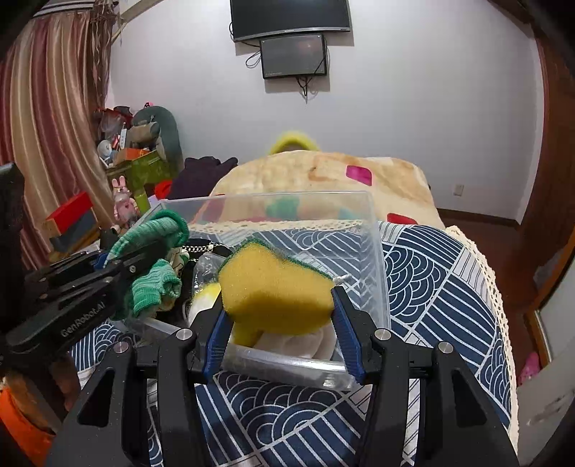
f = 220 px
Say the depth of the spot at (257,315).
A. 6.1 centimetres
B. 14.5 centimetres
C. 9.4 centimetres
C. 9.4 centimetres

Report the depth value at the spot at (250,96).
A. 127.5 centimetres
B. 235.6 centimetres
A. 127.5 centimetres

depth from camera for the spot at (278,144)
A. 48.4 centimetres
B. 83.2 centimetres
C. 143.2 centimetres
C. 143.2 centimetres

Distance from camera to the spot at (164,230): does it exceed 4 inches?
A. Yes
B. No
A. Yes

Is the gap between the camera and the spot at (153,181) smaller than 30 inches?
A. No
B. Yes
A. No

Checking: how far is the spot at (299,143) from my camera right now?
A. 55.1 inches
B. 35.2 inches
A. 55.1 inches

